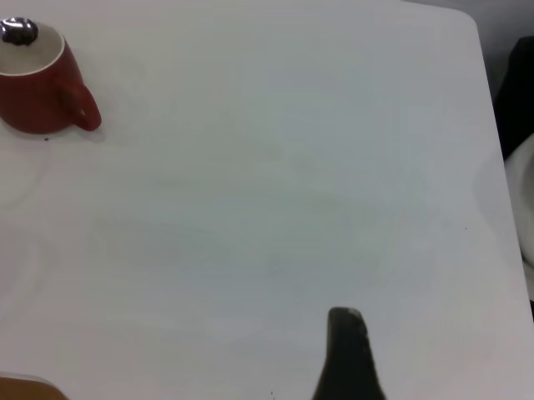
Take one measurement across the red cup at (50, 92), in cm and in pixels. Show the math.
Actual size ≈ 10.9 cm
Edge pixels: (50, 27), (50, 132)
Size in pixels = 132 - 27 = 105 px
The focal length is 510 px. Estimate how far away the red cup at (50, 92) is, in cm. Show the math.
Distance from the camera = focal length · actual size / size in pixels = 510 · 10.9 / 105 = 52.9 cm
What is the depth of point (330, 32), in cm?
69.2
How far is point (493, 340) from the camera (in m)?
0.483
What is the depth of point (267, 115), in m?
0.606
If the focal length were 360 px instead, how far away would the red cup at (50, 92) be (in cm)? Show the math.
Distance from the camera = focal length · actual size / size in pixels = 360 · 10.9 / 105 = 37.4 cm
